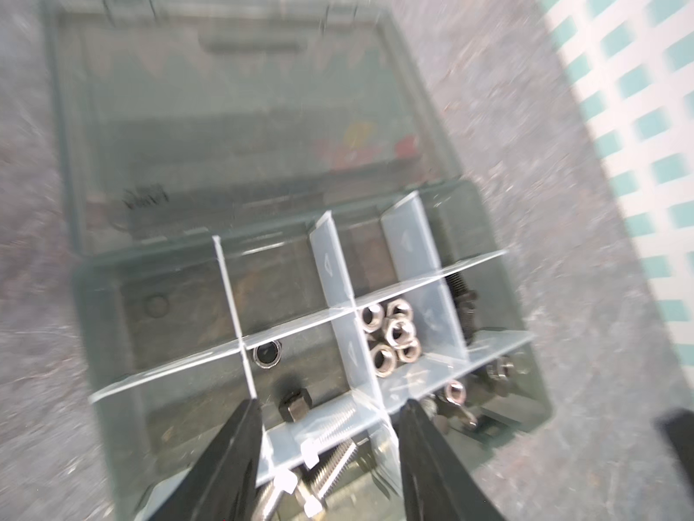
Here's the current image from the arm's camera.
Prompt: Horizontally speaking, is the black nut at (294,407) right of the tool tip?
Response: No

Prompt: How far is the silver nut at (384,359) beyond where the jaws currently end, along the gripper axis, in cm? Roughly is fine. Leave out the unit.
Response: 12

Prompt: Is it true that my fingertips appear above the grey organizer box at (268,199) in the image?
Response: No

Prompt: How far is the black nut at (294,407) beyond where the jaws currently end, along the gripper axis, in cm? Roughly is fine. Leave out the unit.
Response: 7

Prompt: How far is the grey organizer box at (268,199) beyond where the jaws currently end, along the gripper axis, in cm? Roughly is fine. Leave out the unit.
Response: 18

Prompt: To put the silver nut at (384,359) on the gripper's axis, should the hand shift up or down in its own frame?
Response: down

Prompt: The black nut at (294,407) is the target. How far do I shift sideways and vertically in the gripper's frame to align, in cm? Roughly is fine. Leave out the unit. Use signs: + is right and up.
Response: [-2, -9]

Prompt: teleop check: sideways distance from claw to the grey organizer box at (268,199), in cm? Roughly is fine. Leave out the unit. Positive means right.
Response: -5

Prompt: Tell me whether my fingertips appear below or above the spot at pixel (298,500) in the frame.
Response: Above

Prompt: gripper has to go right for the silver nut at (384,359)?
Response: Yes

